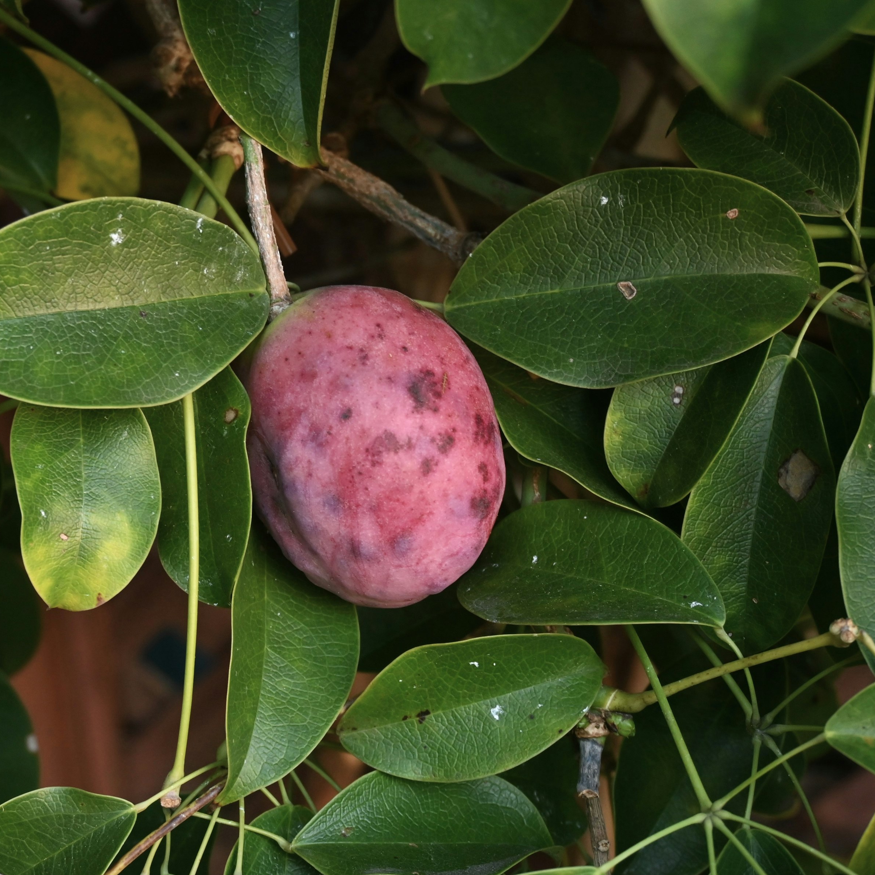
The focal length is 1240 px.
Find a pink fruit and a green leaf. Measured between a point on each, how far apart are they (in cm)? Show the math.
Pink fruit: pixel (372, 445), depth: about 27.1 cm
Green leaf: pixel (636, 276), depth: about 28.5 cm
Difference in the image plane: about 7.2 cm
Depth difference = 28.5 - 27.1 = 1.4 cm
Straight-line distance = sqrt(difference in the image plane^2 + depth difference^2) = sqrt(7.2^2 + 1.4^2) = 7.3 cm
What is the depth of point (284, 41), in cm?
27.1
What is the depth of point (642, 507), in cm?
29.9
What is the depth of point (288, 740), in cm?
28.3
